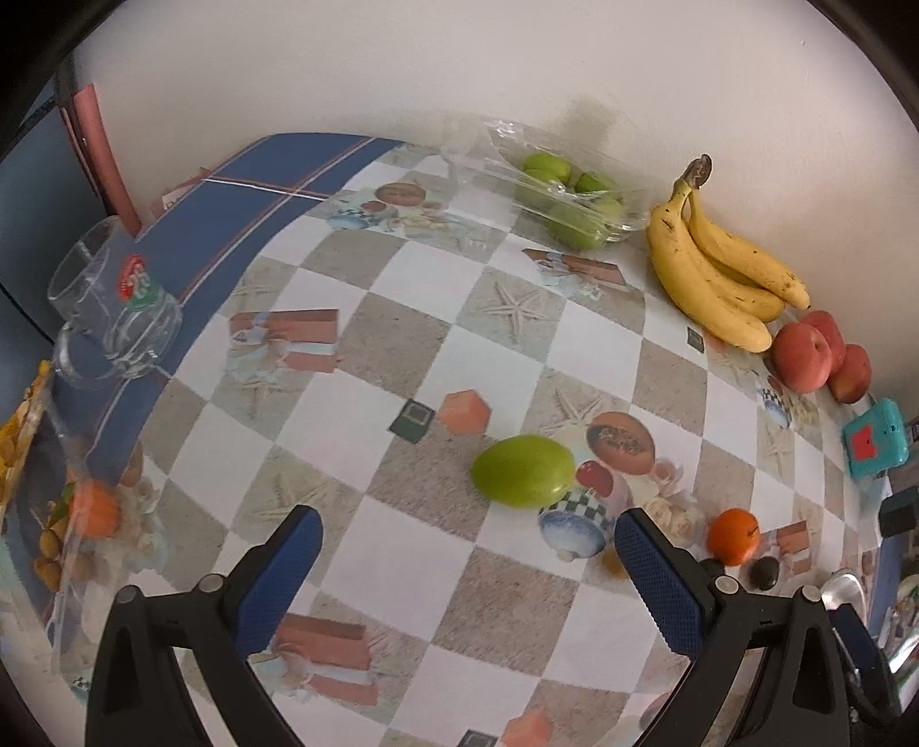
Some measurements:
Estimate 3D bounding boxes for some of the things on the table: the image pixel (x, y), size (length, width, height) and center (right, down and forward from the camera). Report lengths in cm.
1. green mango: [524, 471], [5.0, 3.5, 3.4], [3.2, 5.4, 17.9] cm

